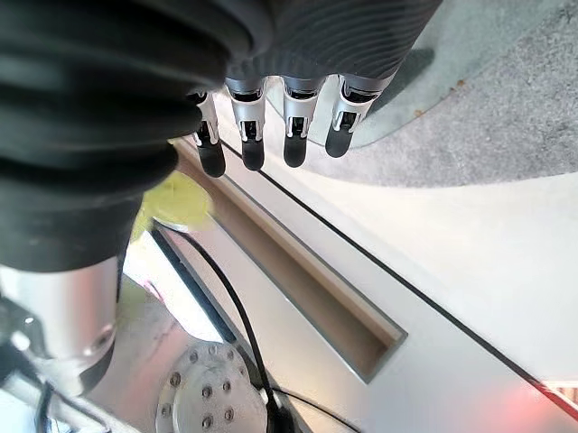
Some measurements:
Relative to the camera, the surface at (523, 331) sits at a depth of 111 cm.
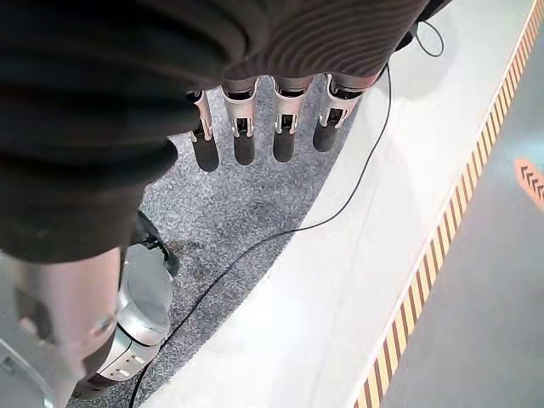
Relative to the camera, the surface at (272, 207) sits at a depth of 86 cm.
